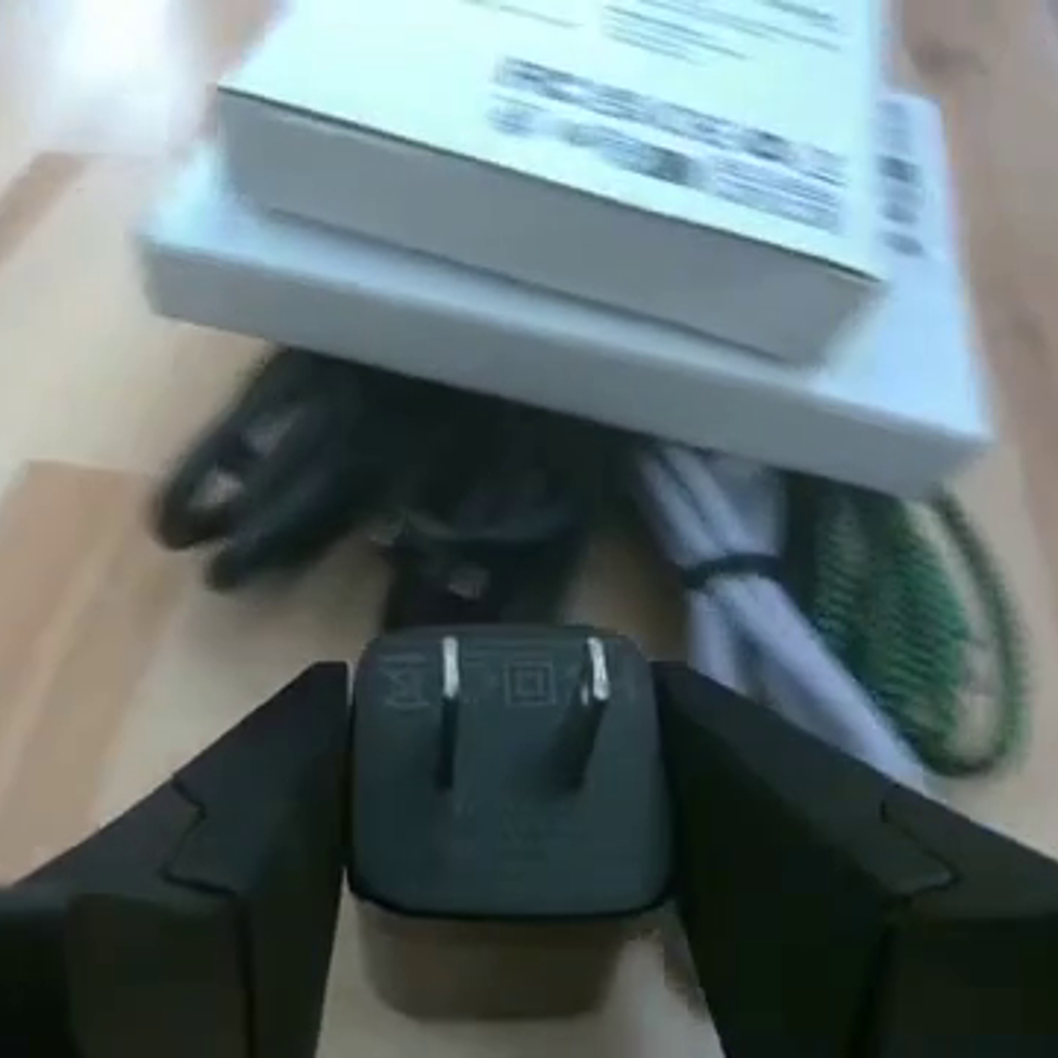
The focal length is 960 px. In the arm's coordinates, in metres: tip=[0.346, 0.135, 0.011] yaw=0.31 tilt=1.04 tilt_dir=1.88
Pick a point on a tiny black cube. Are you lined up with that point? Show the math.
Tiny black cube: pixel (477, 794)
Spot straight below the gripper: (502, 695)
Error right in the image ~ -0.004 m
Error up in the image ~ -0.018 m
Image right, in the arm's axes = (cos(yaw), sin(yaw)) = (cos(0.31), sin(0.31)) = (0.952, 0.305)
Image up, in the arm's axes = (-sin(yaw), cos(yaw)) = (-0.305, 0.952)
Move = error right * image right + error up * image up = -0.004 * (0.952, 0.305) + (-0.018) * (-0.305, 0.952) = (0.002, -0.018) m
Target = tip + move = (0.346, 0.135) + (0.002, -0.018) = (0.348, 0.117) m
Distance to move = sqrt(0.002**2 + (-0.018)**2) = 0.018 m
Lined up (within 0.02 m)? 0.018 < 0.02, so yes
